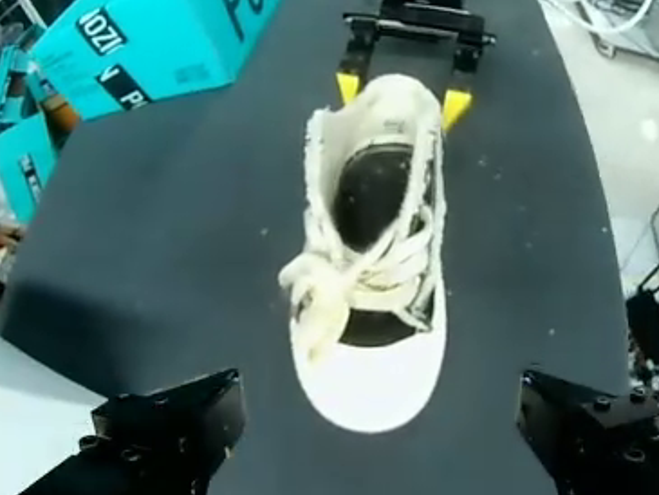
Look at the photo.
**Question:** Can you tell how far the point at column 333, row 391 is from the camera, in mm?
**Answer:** It's 202 millimetres away.

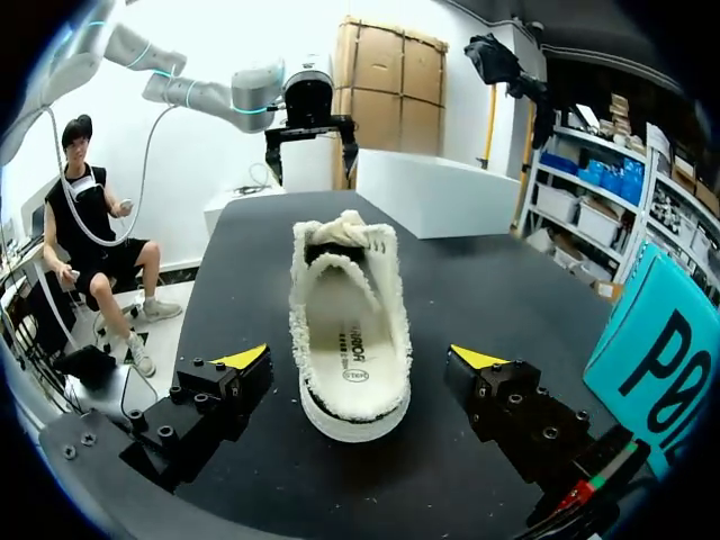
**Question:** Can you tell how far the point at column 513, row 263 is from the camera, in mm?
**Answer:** It's 382 millimetres away.

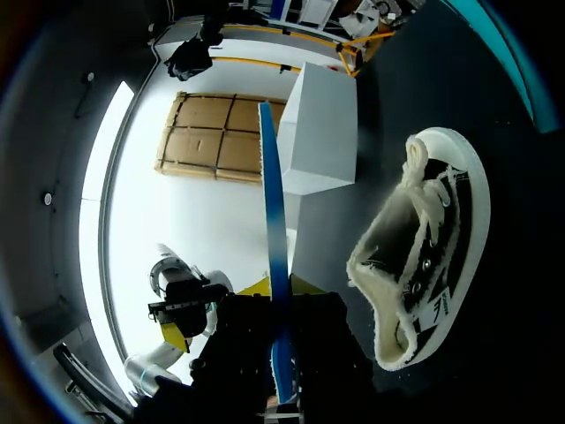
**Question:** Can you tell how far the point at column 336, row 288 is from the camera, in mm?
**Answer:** It's 366 millimetres away.

